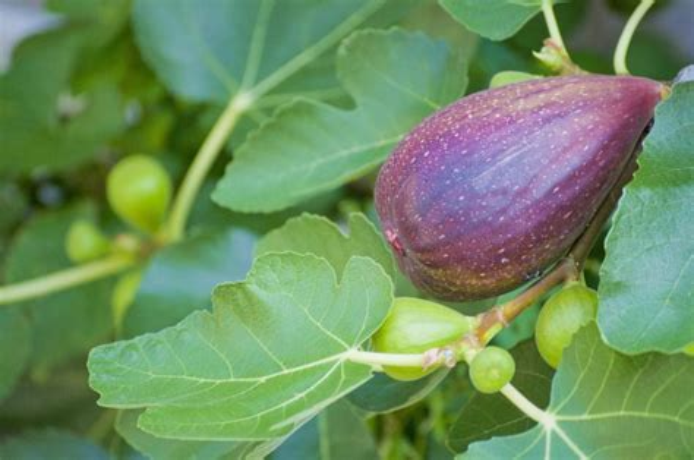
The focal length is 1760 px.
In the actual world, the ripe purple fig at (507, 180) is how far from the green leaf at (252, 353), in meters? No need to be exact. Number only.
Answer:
0.06
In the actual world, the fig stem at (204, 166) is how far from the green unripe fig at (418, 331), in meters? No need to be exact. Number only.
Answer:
0.20
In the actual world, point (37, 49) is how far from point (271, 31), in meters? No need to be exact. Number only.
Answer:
0.12
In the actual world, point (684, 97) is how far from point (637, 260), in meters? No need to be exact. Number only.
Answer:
0.03
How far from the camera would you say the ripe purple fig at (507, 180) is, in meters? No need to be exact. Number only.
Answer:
0.36
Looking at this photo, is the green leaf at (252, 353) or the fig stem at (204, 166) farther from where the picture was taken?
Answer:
fig stem
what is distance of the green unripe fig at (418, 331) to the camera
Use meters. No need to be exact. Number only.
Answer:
0.36
